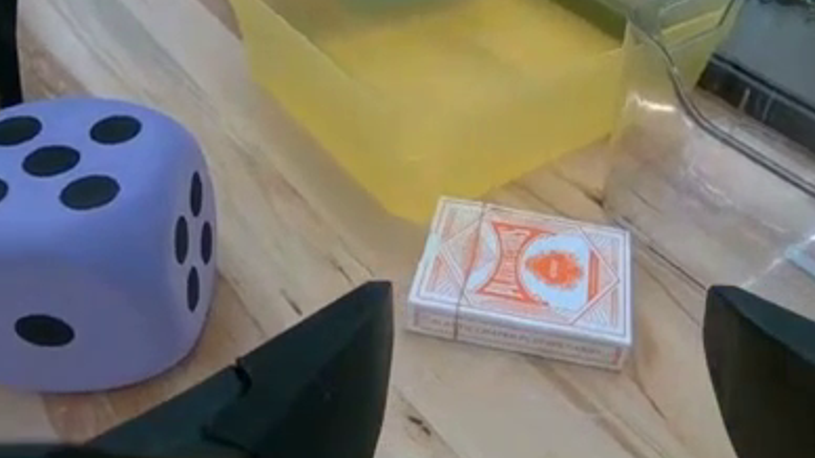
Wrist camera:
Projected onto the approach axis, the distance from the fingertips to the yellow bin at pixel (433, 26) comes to 39.6 centimetres.
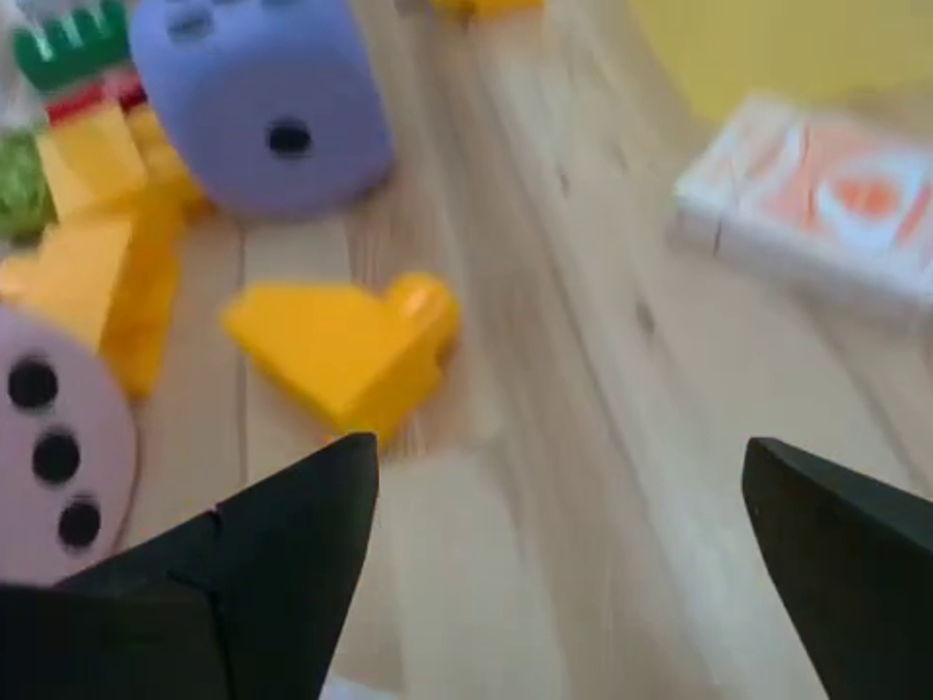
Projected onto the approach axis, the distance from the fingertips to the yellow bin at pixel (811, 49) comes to 17.0 centimetres.
